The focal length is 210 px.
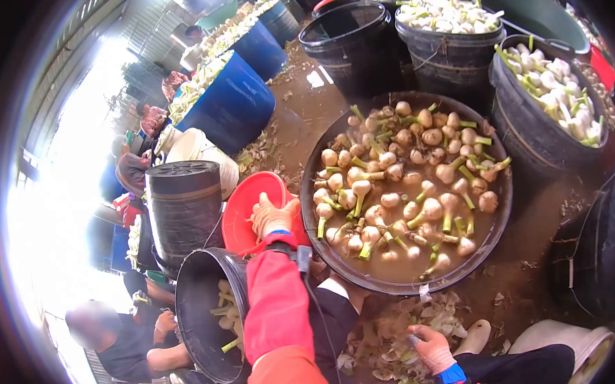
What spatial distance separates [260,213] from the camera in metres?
0.493

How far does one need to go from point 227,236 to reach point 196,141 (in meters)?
0.529

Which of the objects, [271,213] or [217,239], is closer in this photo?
[271,213]

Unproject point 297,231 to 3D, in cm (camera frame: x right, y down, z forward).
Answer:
(-3.2, 12.1, 62.4)

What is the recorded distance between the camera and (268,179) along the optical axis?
2.152 feet

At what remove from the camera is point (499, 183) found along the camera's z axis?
37.0 cm

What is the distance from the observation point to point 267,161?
3.574ft

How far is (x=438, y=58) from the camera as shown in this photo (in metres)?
0.408

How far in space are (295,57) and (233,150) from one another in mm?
937

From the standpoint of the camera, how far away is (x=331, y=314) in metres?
0.386

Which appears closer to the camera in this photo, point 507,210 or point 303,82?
point 507,210

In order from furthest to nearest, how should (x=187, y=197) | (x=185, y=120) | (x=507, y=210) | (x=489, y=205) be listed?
1. (x=185, y=120)
2. (x=187, y=197)
3. (x=489, y=205)
4. (x=507, y=210)

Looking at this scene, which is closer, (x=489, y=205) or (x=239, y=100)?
(x=489, y=205)

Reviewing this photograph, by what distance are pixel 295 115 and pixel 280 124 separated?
0.356ft

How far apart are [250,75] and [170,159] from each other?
65.8cm

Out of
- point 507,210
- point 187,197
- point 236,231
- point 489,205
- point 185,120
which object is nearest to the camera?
point 507,210

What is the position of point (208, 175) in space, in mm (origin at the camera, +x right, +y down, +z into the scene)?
(-341, -57, 654)

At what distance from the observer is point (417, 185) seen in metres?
0.501

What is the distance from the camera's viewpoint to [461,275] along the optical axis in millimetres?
332

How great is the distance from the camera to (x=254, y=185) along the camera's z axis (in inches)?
26.74

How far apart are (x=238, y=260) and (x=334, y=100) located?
91.7cm

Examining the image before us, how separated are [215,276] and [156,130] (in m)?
3.024

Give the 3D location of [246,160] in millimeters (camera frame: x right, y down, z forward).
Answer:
(-364, -184, 1176)
